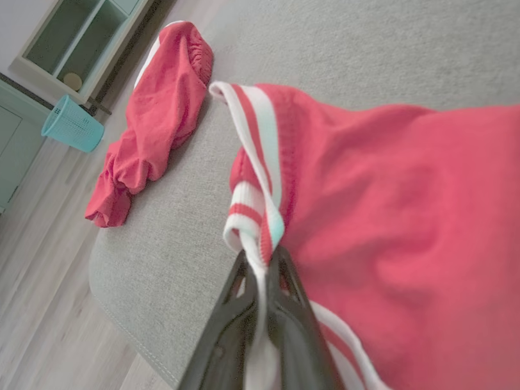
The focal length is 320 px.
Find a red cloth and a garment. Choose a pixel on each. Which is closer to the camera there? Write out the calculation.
Red cloth: pixel (170, 88), depth ~ 32.1 cm
Garment: pixel (466, 221), depth ~ 10.8 cm
Comparison: 10.8 < 32.1
Answer: garment
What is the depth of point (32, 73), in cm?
161.6
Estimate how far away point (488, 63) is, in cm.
14.5
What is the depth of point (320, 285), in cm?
12.0
